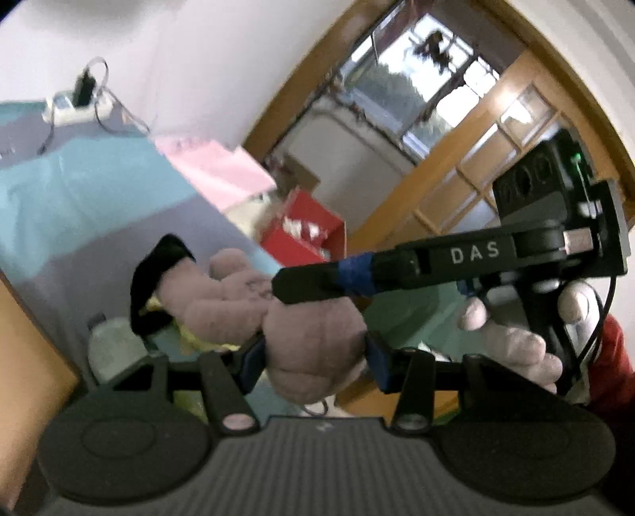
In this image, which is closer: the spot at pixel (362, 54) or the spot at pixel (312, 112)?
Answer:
the spot at pixel (362, 54)
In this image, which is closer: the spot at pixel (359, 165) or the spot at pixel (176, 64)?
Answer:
the spot at pixel (176, 64)
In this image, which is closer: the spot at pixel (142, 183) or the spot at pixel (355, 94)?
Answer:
the spot at pixel (142, 183)
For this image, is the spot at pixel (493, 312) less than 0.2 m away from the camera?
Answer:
yes
